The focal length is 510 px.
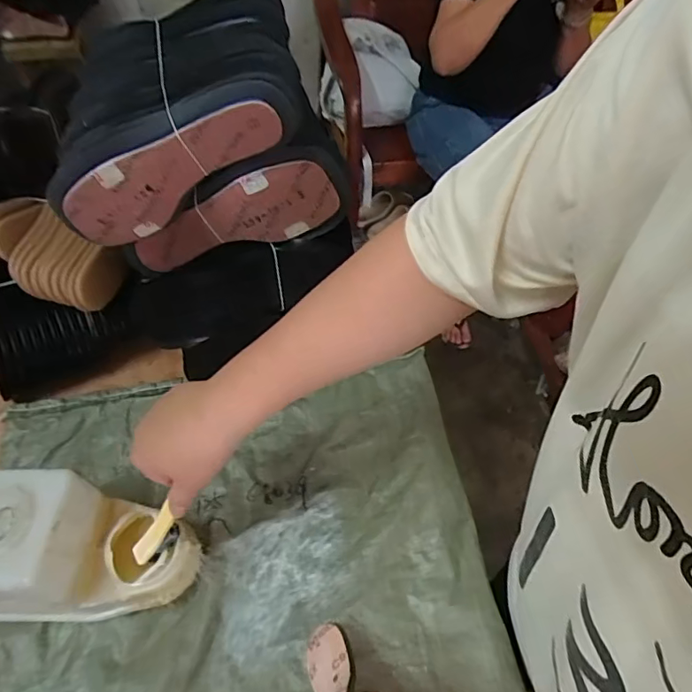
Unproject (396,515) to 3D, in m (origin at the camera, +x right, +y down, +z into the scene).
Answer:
(0.056, 0.187, 0.563)

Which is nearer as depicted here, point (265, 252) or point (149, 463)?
point (149, 463)

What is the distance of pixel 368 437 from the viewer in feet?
2.028

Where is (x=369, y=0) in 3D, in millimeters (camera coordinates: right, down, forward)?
(74, -1097, 1622)

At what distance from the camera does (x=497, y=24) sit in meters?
1.141

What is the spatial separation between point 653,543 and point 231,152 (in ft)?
1.450

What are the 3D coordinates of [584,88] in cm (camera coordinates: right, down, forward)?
(12.0, -12.9, 25.6)

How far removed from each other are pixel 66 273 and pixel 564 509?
21.46 inches

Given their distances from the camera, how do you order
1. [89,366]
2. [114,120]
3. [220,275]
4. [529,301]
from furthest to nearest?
[89,366] > [220,275] > [114,120] > [529,301]

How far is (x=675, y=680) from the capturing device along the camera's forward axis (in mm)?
219

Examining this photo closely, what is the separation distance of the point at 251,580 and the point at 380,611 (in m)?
0.135

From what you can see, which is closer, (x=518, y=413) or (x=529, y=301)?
(x=529, y=301)

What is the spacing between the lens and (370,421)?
24.99 inches

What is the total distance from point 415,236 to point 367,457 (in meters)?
0.327

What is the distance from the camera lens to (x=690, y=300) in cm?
21.7

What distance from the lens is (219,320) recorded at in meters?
0.575

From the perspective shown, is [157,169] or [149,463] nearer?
[149,463]

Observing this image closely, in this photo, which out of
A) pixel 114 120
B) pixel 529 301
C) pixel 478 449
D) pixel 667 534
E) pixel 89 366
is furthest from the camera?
pixel 478 449

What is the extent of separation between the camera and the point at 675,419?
208 mm

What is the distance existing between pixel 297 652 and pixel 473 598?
0.602 ft

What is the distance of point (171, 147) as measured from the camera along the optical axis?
0.456 meters

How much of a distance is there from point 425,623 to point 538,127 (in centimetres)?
45.8

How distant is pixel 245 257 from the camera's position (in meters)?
0.556
